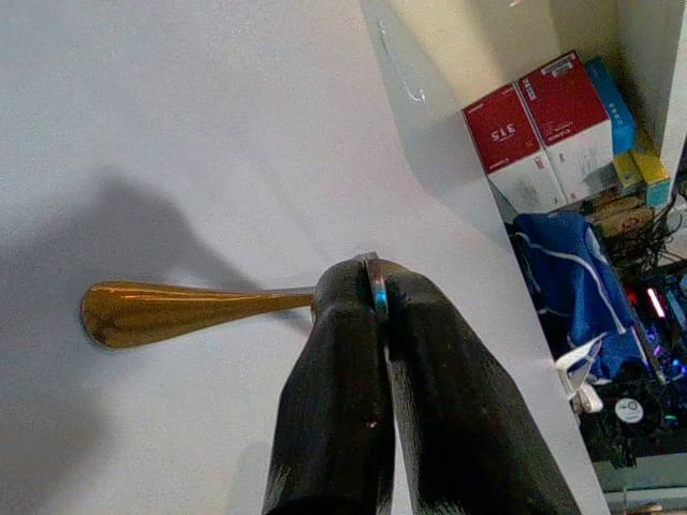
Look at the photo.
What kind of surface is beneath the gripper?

The surface beneath the gripper is a smooth, plain, whitish tabletop.

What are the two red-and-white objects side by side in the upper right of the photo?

Cardboard product boxes

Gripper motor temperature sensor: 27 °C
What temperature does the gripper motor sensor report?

The gripper motor sensor reports a temperature of 27 °C.

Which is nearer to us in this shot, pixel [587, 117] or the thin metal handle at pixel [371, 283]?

The thin metal handle at pixel [371, 283].

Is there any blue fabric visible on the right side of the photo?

Yes, there is blue fabric on the right side of the photo.

